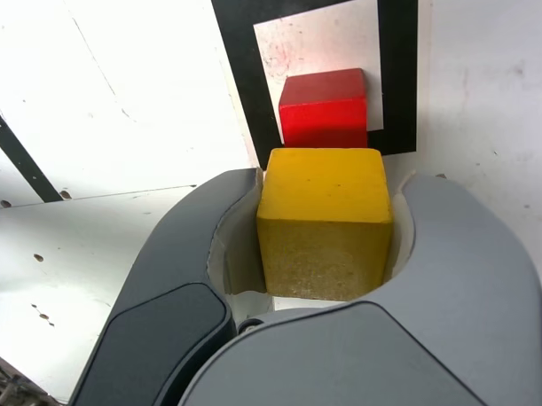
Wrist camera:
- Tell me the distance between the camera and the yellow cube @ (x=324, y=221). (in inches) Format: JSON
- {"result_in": 4.0}
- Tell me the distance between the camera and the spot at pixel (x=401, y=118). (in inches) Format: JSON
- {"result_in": 7.8}
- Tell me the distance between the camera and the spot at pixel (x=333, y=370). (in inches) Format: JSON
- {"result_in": 2.1}
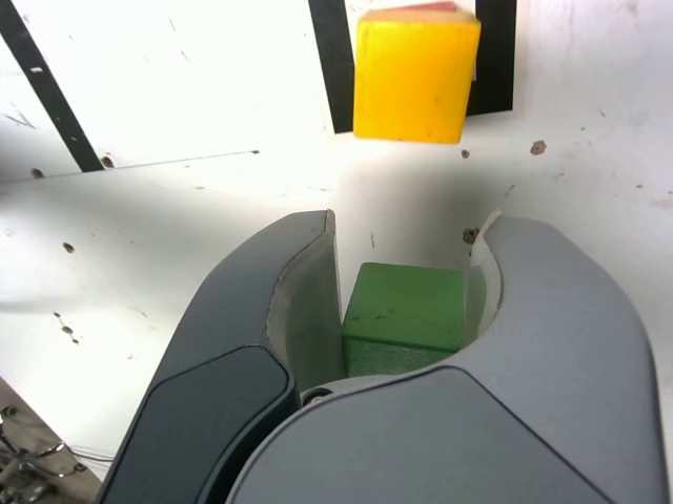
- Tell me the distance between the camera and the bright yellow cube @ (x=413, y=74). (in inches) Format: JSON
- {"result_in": 5.3}
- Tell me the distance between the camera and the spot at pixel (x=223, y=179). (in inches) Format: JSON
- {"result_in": 10.8}
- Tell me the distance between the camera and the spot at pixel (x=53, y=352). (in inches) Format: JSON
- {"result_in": 17.3}
